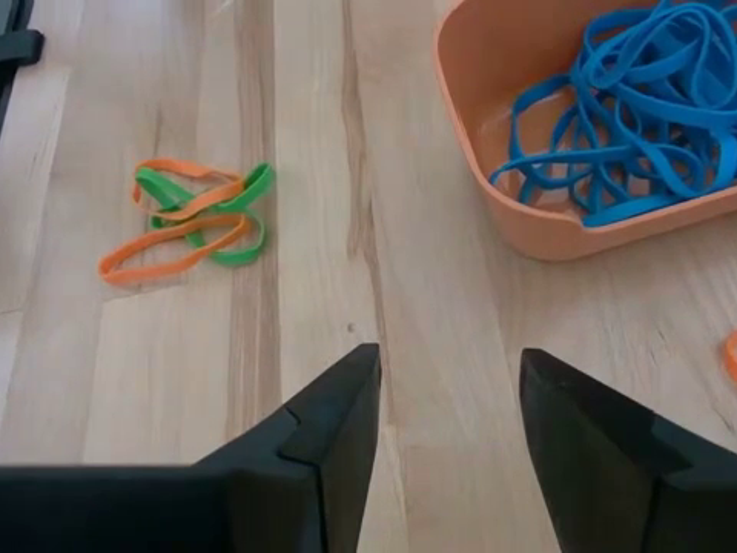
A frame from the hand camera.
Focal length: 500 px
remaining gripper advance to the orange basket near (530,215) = 54mm
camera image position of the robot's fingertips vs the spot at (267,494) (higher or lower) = higher
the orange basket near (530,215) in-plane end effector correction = right: 27mm, up: 20mm
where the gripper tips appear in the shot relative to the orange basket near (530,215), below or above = below
